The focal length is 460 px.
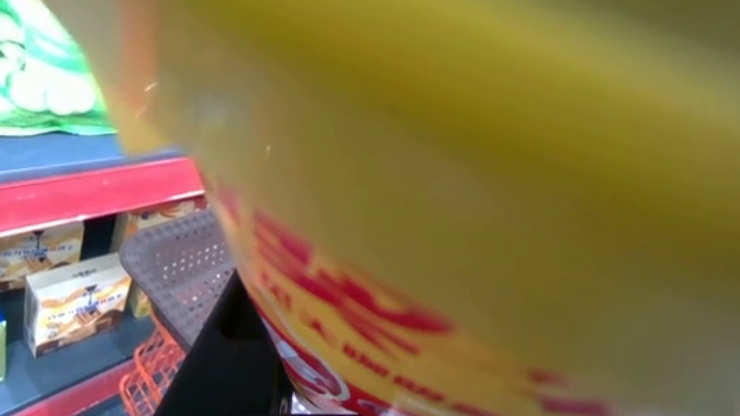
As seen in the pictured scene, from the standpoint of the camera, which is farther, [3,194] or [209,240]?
[209,240]

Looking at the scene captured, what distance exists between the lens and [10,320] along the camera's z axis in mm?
666

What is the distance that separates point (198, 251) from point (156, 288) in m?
0.106

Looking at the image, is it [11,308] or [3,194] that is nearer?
[3,194]

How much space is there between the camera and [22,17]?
34.6 cm

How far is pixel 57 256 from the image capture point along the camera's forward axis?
705 mm

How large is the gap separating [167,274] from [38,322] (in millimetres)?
278

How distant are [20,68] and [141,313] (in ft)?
1.734

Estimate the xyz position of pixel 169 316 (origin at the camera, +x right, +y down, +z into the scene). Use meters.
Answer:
(-0.174, 0.094, 0.388)

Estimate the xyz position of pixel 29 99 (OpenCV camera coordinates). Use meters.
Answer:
(-0.274, -0.088, 0.359)

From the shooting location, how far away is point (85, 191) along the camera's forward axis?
1.290 feet

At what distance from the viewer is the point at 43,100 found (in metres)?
0.367

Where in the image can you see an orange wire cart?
[180,341]

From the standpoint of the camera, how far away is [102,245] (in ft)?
2.532

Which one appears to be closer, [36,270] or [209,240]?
[209,240]

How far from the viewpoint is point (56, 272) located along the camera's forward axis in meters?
0.599

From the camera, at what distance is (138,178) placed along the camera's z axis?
0.419 m

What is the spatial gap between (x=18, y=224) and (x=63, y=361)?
0.427 metres
